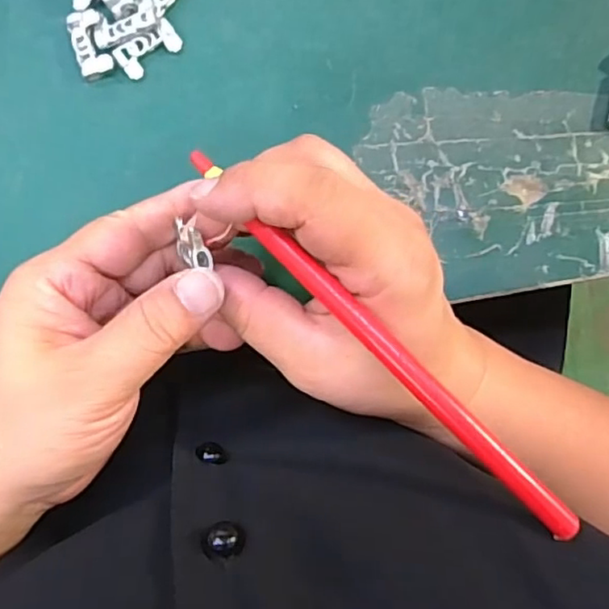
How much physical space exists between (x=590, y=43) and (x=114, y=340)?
0.277 metres

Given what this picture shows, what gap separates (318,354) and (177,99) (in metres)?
0.148

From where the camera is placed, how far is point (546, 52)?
0.988 feet

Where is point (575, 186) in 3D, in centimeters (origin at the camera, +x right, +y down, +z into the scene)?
(13.4, -5.9, 29.5)

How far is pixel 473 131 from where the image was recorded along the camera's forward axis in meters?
0.292

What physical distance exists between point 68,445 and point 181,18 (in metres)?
0.203

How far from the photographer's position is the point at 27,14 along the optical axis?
27.0 cm

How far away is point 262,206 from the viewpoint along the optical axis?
6.73 inches

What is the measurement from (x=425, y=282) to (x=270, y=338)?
56 millimetres

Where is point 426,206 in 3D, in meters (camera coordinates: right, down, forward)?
(0.058, -0.047, 0.286)

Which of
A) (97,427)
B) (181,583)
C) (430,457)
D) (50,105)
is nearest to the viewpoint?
(181,583)

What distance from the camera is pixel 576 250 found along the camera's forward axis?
0.968 ft

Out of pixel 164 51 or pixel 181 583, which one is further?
pixel 164 51

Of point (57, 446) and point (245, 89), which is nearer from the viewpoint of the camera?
point (57, 446)

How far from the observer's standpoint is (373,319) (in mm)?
190

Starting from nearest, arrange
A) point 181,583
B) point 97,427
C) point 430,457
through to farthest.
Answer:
point 181,583 < point 97,427 < point 430,457

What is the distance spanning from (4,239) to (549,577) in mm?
245

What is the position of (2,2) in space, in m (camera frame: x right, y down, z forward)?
(-0.140, -0.140, 0.270)

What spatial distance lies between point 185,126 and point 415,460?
178 mm

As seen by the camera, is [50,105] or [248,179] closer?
[248,179]

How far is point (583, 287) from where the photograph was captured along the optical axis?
1055 millimetres

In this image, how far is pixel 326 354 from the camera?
0.202 metres

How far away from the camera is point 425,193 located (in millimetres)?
286
